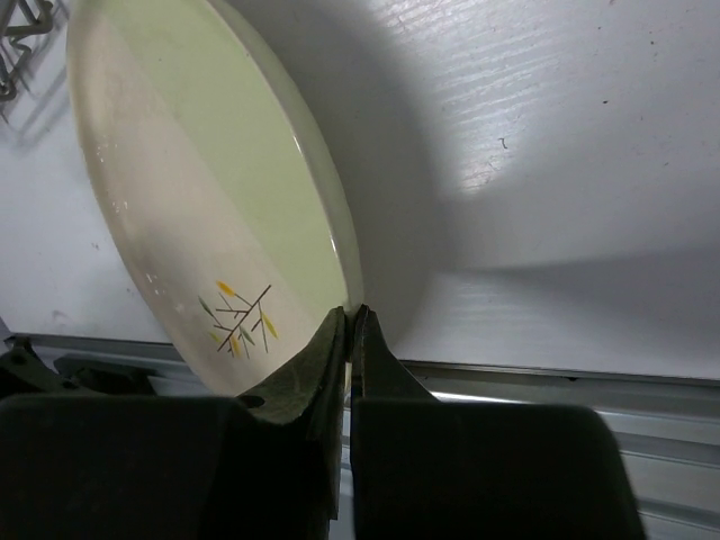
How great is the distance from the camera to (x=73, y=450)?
0.031m

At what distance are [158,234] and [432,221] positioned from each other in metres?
0.169

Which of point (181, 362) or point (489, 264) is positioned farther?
point (181, 362)

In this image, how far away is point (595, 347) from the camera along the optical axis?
5.77 inches

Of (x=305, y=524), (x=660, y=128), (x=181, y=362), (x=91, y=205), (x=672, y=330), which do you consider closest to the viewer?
(x=305, y=524)

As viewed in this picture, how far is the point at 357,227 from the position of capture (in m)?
0.176

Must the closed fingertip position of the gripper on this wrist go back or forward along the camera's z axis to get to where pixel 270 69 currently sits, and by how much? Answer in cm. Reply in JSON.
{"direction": "back", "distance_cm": 1.9}

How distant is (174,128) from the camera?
0.199 metres

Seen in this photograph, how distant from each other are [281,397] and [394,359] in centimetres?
3.1

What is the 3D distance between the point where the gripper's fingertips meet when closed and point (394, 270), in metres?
0.035

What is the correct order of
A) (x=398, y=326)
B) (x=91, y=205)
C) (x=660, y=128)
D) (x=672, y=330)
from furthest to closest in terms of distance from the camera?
(x=91, y=205) → (x=398, y=326) → (x=672, y=330) → (x=660, y=128)

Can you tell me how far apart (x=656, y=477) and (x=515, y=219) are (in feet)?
0.350

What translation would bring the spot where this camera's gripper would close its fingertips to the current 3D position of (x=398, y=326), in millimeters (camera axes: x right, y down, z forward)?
(18, 6, 39)

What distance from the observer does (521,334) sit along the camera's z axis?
16.0 cm

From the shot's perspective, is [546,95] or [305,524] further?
[546,95]

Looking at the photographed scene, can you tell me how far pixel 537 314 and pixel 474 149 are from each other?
0.199 feet

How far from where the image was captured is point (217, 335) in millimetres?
252

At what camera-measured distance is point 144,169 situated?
22.7cm

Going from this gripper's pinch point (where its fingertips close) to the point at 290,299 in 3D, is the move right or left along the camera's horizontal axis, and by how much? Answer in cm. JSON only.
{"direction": "left", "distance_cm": 3.0}

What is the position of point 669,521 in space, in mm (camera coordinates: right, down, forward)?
(111, 93, 160)

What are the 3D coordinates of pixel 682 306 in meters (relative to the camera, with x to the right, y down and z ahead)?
(0.091, 0.011, 0.127)

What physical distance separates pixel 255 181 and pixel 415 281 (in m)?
0.078

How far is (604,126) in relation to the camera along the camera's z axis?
11.7 centimetres

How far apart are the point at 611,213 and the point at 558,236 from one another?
0.016m

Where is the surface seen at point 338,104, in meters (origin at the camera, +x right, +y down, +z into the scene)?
(-0.011, -0.057, 0.154)

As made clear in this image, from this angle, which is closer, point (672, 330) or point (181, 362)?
point (672, 330)

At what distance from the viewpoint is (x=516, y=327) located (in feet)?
0.522
